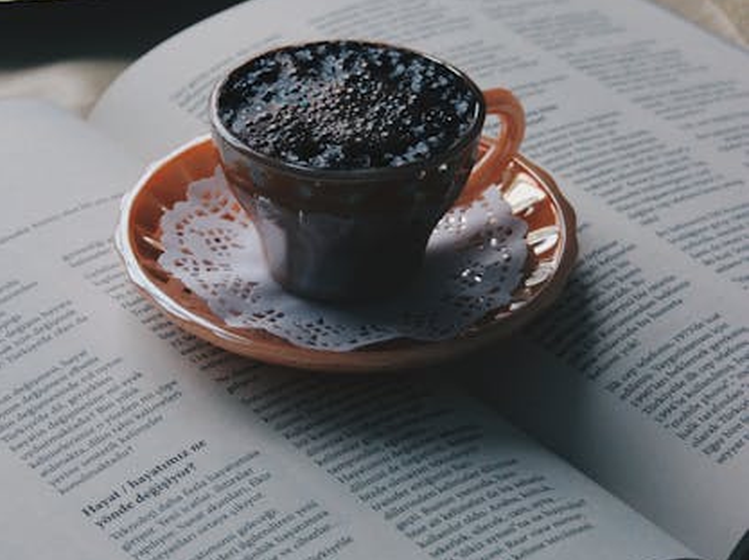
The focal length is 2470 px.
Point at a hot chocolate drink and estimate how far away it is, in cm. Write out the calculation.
Location: (347, 105)
Edge pixels: (218, 103), (482, 108)
Size in pixels = √((482 - 218)² + (108 - 103)²) = 264 px
True size ≈ 6.9 cm
Distance from the camera = focal length × true size / size in pixels = 2470 × 6.9 / 264 = 64.6 cm
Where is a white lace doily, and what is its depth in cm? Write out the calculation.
Location: (412, 313)
Edge pixels: (160, 262), (519, 280)
Size in pixels = √((519 - 160)² + (280 - 262)²) = 359 px
True size ≈ 9.7 cm
Distance from the camera = focal length × true size / size in pixels = 2470 × 9.7 / 359 = 66.7 cm
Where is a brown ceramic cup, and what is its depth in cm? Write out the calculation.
Location: (351, 194)
Edge pixels: (239, 198), (523, 126)
Size in pixels = √((523 - 239)² + (198 - 126)²) = 293 px
True size ≈ 7.6 cm
Distance from the camera = focal length × true size / size in pixels = 2470 × 7.6 / 293 = 64.1 cm
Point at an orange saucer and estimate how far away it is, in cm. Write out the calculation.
Location: (378, 356)
Edge pixels: (123, 259), (564, 280)
Size in pixels = √((564 - 123)² + (280 - 259)²) = 441 px
True size ≈ 11.9 cm
Distance from the camera = focal length × true size / size in pixels = 2470 × 11.9 / 441 = 66.7 cm
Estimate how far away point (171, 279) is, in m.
0.66
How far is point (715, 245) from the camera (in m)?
0.69
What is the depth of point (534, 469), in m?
0.61
